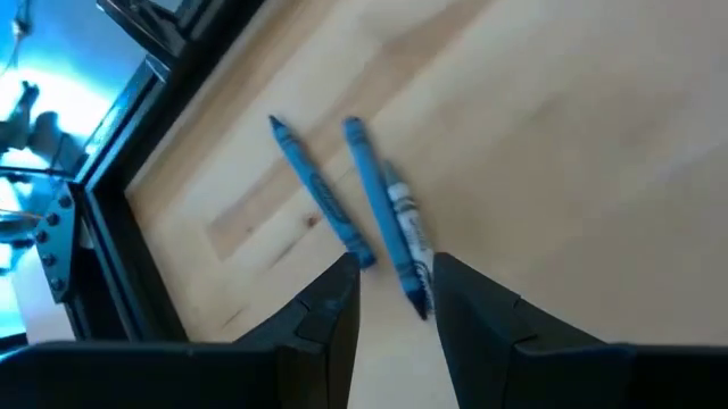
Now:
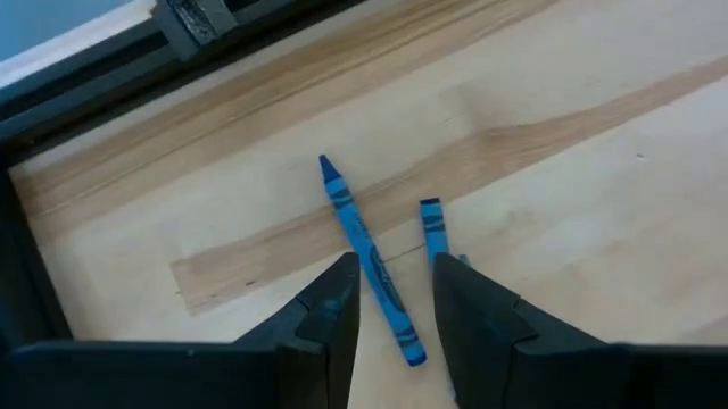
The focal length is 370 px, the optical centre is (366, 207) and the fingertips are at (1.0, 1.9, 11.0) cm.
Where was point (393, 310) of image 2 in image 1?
[339, 224]
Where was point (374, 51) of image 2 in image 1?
[296, 12]
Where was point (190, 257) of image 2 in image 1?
[214, 221]
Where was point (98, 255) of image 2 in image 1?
[170, 233]
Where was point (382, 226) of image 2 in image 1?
[325, 157]
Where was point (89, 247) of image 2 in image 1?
[164, 229]
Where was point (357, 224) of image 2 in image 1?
[303, 161]
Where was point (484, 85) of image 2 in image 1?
[378, 5]
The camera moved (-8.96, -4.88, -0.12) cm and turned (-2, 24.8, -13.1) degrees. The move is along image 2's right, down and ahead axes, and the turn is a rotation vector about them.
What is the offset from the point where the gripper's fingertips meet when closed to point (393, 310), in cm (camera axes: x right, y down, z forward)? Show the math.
Match in image 1: (339, 224)
Lens distortion: small
With the camera's turn undone = (339, 224) rotated by (2, -24.8, 13.1) degrees = (161, 185)
Disparity in x = 161 − 393 = -232 px
Pixels from centre = 161 − 366 = -205 px
Depth = (focal length × move right − pixels from centre × move ahead) / disparity = (370 × (-8.96) − (-205) × (-0.12)) / (-232) = (-3315.2 − 24.6) / (-232) = -3339.8 / (-232) = 14.4 cm
Right of the camera = (x − centre x) × depth / focal length = (393 − 366) × 14.4 / 370 = 1.1 cm
Down from the camera = (y − centre y) × depth / focal length = (310 − 207) × 14.4 / 370 = 4.0 cm
Offset = (right, down, depth) − fingertips = (1.1, 4.0, 14.4) − (1.0, 1.9, 11.0) = (0.1, 2.1, 3.4) cm
Between the fingers? no
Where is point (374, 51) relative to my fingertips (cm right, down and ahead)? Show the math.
Match in image 1: (296, 12)
Lens distortion: small
With the camera's turn undone = (296, 12) rotated by (2, -24.8, 13.1) degrees = (163, -74)
Disparity in x = 163 − 374 = -211 px
Pixels from centre = 163 − 366 = -203 px
Depth = (focal length × move right − pixels from centre × move ahead) / disparity = (370 × (-8.96) − (-203) × (-0.12)) / (-211) = (-3315.2 − 24.36) / (-211) = -3339.56 / (-211) = 15.8 cm
Right of the camera = (x − centre x) × depth / focal length = (374 − 366) × 15.8 / 370 = 0.3 cm
Down from the camera = (y − centre y) × depth / focal length = (51 − 207) × 15.8 / 370 = -6.7 cm
Offset = (right, down, depth) − fingertips = (0.3, -6.7, 15.8) − (1.0, 1.9, 11.0) = (-0.7, -8.6, 4.8) cm
Between the fingers? no
